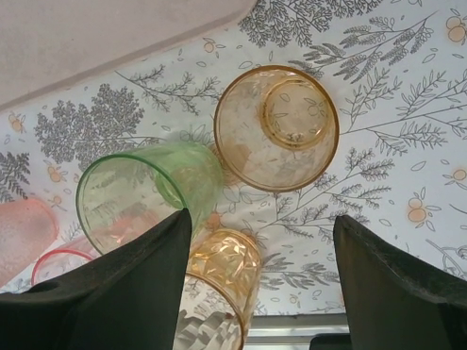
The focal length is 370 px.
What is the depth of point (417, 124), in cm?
26.5
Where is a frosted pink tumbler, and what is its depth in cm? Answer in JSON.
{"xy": [5, 236], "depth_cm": 31.3}
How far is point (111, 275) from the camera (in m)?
0.08
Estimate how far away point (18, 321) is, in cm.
4.8
